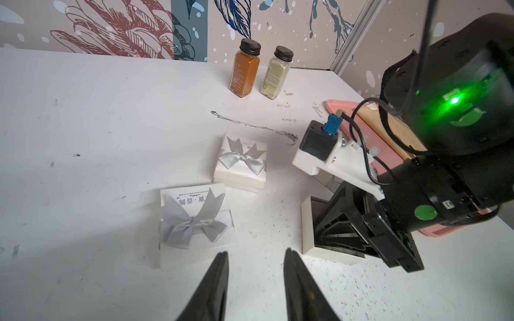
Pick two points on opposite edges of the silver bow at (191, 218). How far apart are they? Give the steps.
True size: about 5.4 cm
Endpoints: (161, 222), (215, 216)
Size in the image = sqrt((215 - 161)^2 + (222 - 216)^2) = 54 px
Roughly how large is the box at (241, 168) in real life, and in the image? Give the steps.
True size: about 7.6 cm
Endpoints: (237, 188), (249, 139)
Size in the image = sqrt((249 - 237)^2 + (188 - 139)^2) = 50 px
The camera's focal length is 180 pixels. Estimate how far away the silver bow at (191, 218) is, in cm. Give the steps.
Distance from the camera = focal length * true size / size in the image = 180 * 5.4 / 54 = 18.0 cm
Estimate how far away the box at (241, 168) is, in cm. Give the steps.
Distance from the camera = focal length * true size / size in the image = 180 * 7.6 / 50 = 27.4 cm
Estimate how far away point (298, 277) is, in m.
0.073
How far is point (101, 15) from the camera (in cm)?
36.1
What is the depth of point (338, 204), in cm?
20.8
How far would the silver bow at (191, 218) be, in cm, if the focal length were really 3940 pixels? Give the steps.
Distance from the camera = focal length * true size / size in the image = 3940 * 5.4 / 54 = 394.0 cm
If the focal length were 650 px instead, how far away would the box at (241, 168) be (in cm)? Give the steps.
Distance from the camera = focal length * true size / size in the image = 650 * 7.6 / 50 = 98.8 cm
